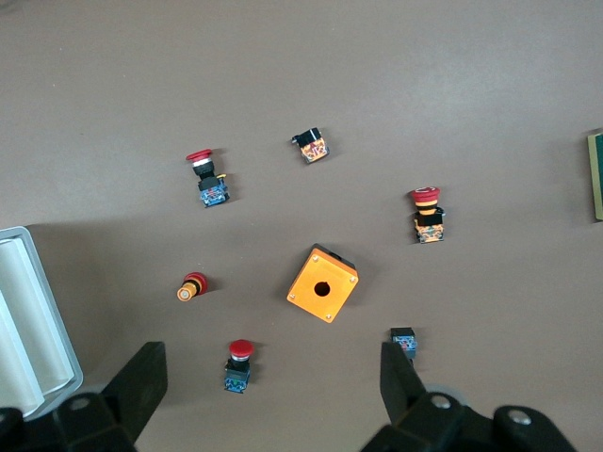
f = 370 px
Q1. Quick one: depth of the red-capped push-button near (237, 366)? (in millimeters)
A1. Somewhere near 574 millimeters.

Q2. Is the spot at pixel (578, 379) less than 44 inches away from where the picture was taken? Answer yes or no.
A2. yes

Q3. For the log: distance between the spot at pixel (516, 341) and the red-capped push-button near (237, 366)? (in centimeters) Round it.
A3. I'd say 44 centimeters.

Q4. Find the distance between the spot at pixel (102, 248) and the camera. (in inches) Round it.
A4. Maybe 23 inches.

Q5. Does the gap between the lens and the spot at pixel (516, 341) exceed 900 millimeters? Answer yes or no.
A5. no

